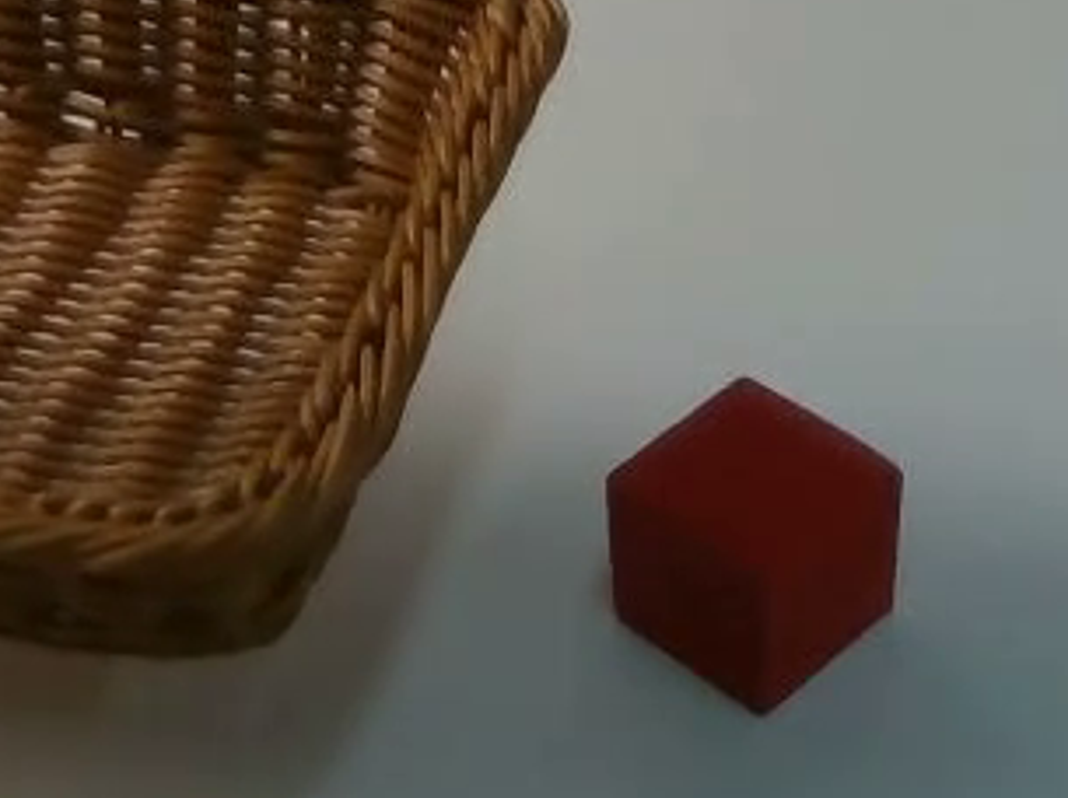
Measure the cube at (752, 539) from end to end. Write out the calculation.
Physical span ≈ 7.3 cm
Edge pixels: (630, 456), (873, 622)
Apparent span = √((873 − 630)² + (622 − 456)²) = 294 px
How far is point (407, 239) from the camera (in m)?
0.441
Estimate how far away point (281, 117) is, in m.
0.539
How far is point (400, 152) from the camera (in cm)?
52.9
